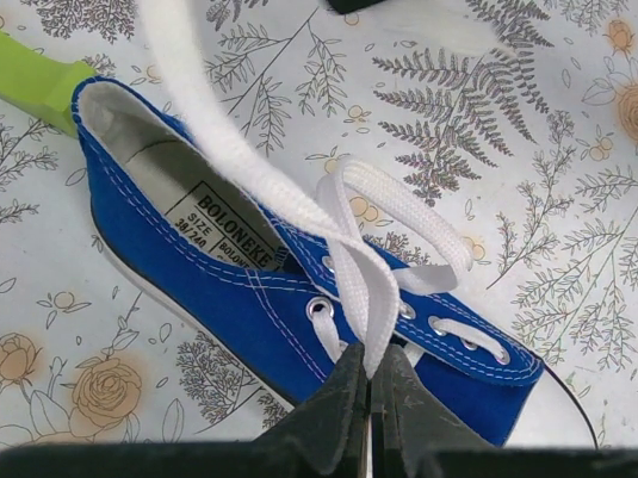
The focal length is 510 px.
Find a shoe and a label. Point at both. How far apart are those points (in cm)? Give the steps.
Shoe: at (236, 271), depth ≈ 17.6 cm
Label: at (229, 235), depth ≈ 18.3 cm
Gap across the image ≈ 1.4 cm
Depth gap = 18.3 − 17.6 = 0.7 cm
Straight-line distance = √(gap across the image² + depth gap²) = √(1.4² + 0.7²) = 1.6 cm
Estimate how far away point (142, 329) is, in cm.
22.6
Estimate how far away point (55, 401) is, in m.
0.213
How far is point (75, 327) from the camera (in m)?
0.220
